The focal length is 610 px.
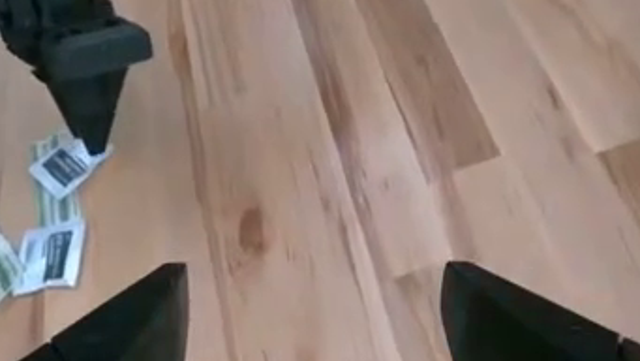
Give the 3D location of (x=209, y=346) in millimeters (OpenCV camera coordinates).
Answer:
(-65, 97, 350)

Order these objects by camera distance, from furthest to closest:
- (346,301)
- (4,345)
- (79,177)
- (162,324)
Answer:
(79,177)
(4,345)
(346,301)
(162,324)

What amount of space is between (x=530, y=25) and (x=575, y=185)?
4.44 inches

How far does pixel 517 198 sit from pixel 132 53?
224 mm

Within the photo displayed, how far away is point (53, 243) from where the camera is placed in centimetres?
41.8

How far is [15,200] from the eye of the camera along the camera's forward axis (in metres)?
0.450

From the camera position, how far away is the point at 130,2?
519mm

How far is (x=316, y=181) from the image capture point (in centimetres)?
38.2

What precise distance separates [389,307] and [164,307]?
259mm

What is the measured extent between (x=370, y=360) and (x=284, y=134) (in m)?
0.158

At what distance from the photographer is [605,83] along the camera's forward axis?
356mm

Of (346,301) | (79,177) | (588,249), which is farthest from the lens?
(79,177)

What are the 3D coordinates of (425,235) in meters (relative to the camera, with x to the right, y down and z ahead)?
(0.057, 0.031, 0.345)

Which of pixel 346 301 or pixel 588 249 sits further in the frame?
pixel 346 301

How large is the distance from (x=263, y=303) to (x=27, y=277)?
0.597 feet

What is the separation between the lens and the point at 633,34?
366 mm

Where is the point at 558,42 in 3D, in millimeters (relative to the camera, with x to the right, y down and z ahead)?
(142, -83, 378)

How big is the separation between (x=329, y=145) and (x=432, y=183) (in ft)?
0.234

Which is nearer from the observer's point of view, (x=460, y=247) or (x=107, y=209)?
(x=460, y=247)

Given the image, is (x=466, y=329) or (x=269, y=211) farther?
(x=269, y=211)

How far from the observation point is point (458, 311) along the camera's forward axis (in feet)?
0.330

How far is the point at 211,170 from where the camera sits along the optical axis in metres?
0.409

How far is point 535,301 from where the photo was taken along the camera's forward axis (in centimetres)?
8.9
